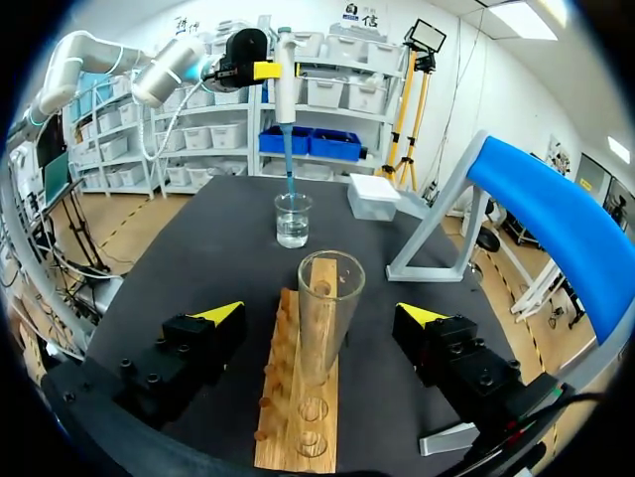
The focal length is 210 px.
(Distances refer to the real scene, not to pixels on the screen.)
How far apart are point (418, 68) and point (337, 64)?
30.74 inches

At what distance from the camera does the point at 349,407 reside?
0.169 m

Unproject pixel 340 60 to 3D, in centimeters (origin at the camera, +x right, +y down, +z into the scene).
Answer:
(14.5, -131.6, 120.5)

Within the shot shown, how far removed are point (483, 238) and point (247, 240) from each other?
5.440 ft

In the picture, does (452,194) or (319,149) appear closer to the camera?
(452,194)

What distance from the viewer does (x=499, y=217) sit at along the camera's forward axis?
2.015 metres

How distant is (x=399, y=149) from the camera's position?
2.077 m

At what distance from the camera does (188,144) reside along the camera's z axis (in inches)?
63.09

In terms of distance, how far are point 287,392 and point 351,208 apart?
1.439 ft

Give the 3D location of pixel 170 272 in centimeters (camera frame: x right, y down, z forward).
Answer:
(-26.3, 7.1, 28.9)

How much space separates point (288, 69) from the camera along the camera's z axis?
206 millimetres

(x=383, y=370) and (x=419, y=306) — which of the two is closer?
(x=383, y=370)

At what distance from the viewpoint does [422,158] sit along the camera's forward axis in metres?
2.164

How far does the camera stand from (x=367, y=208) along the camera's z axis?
0.473m

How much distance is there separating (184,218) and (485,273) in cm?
221.0

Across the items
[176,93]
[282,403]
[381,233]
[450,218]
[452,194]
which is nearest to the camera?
[282,403]

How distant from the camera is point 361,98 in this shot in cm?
135.7
